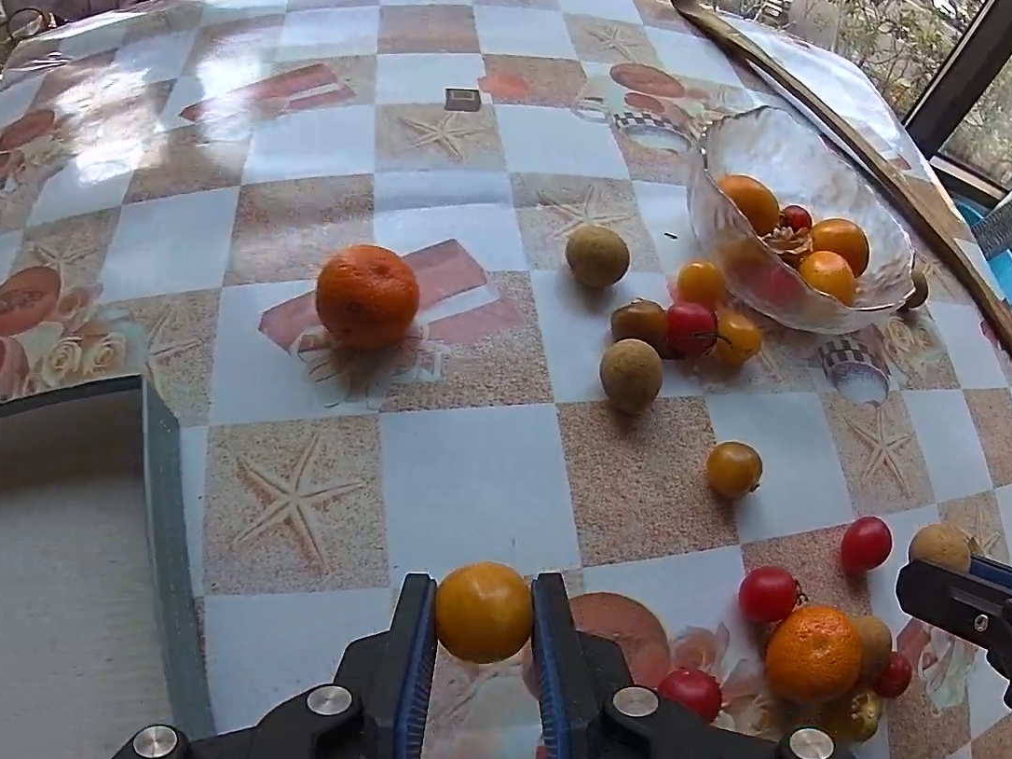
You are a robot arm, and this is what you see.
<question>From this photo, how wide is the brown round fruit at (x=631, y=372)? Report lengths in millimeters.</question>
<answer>About 24 millimeters.</answer>
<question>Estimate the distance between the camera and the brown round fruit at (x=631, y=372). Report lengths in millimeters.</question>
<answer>About 205 millimeters.</answer>
